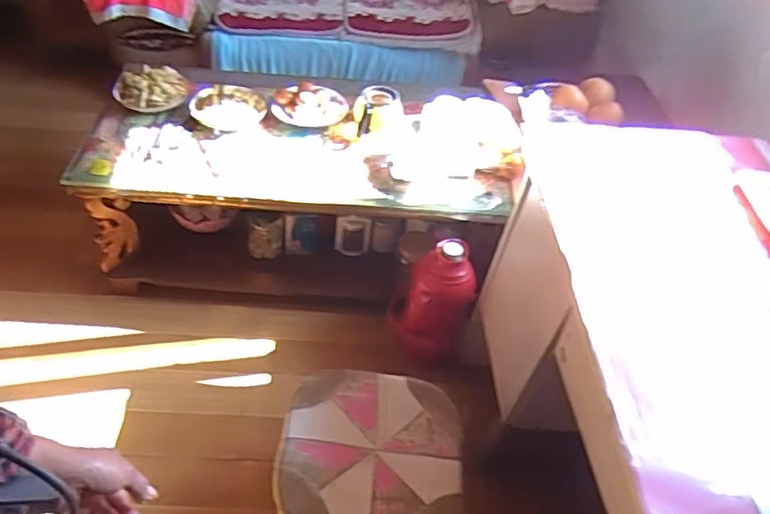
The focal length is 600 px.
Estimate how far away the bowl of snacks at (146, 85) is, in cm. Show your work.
Opposite edges: (112, 87), (190, 91)
Physical size ~ 21.8 cm
Size in the image = sqrt((190 - 112)**2 + (91 - 87)**2) = 78 px
Distance from the camera = focal length * physical size / size in the image = 600 * 21.8 / 78 = 167.7 cm
